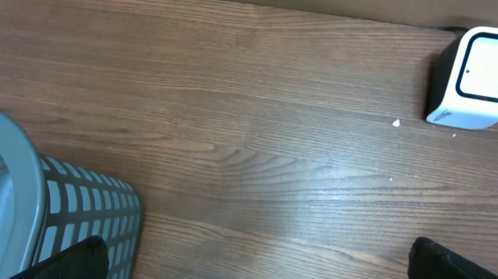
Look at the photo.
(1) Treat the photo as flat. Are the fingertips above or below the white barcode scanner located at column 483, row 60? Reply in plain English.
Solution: In the photo, the fingertips are below the white barcode scanner located at column 483, row 60.
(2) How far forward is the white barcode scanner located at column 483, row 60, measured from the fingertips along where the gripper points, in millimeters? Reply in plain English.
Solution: Measured along the approach axis, the fingertips are short of the white barcode scanner located at column 483, row 60 by 322 millimeters.
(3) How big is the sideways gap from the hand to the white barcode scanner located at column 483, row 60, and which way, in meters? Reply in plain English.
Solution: The arm's lateral step to align the jaws with the white barcode scanner located at column 483, row 60 is 0.304 meters to the right.
